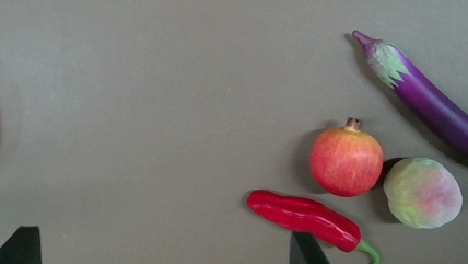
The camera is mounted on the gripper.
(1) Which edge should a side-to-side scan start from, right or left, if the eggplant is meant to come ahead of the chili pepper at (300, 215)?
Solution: right
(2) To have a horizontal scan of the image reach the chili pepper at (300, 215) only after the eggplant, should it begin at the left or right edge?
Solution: right
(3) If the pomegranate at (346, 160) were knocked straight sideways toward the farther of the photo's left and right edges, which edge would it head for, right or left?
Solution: left
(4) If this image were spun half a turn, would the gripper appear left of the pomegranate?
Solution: no
